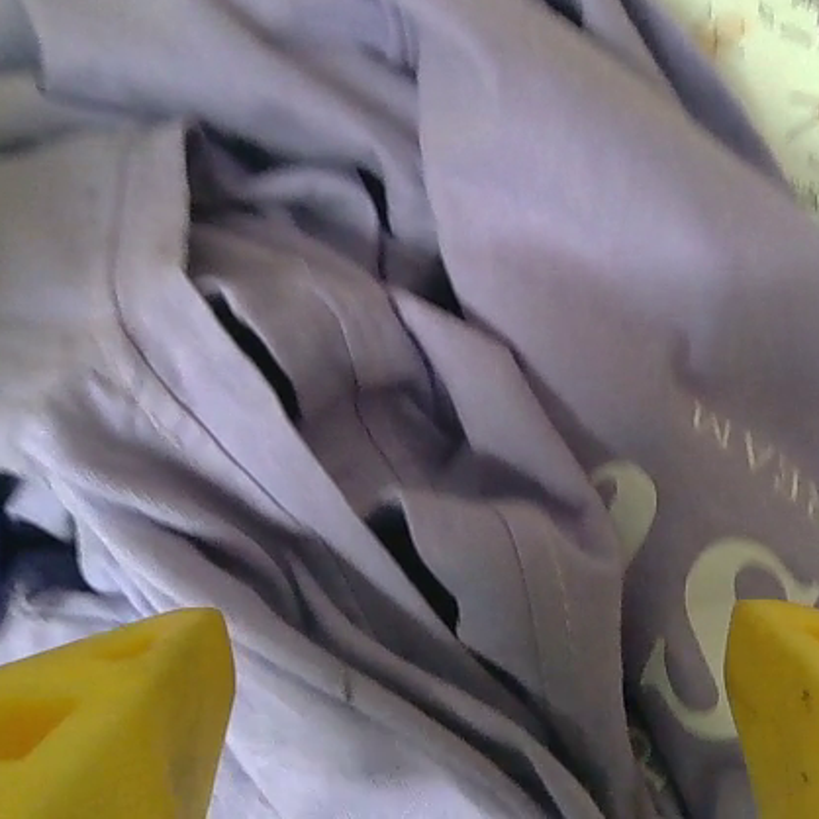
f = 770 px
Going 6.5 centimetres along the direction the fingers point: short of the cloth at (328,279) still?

Yes.

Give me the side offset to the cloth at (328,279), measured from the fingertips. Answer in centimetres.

3.1 centimetres to the left, roughly.

